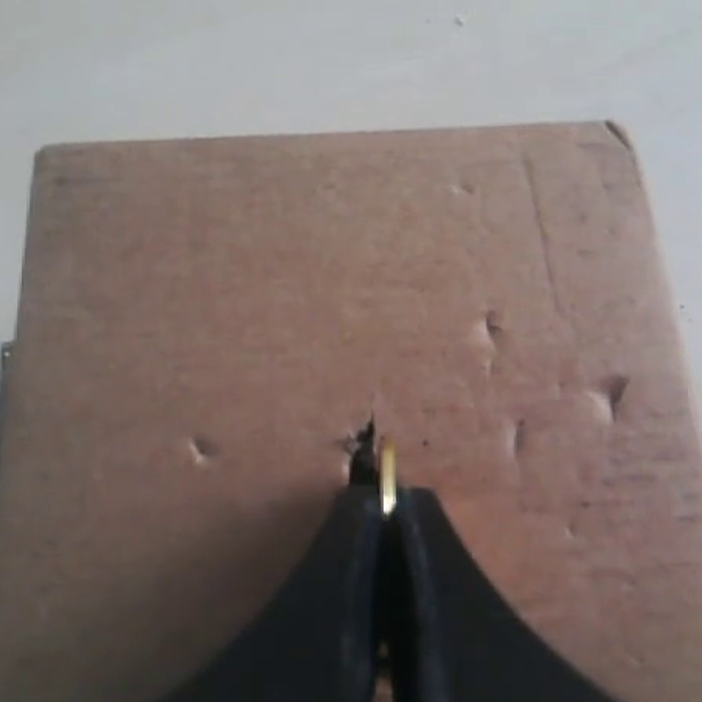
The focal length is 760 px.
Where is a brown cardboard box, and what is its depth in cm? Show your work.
Position in the image: (204, 311)
Edges: (2, 434), (696, 434)
Size in pixels = 696 − 2 = 694 px
Actual size ≈ 13.4 cm
Depth = focal length × actual size ÷ size in pixels = 760 × 13.4 ÷ 694 = 14.7 cm
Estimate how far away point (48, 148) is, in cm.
17.2
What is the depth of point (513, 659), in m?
0.072
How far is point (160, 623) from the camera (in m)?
0.136
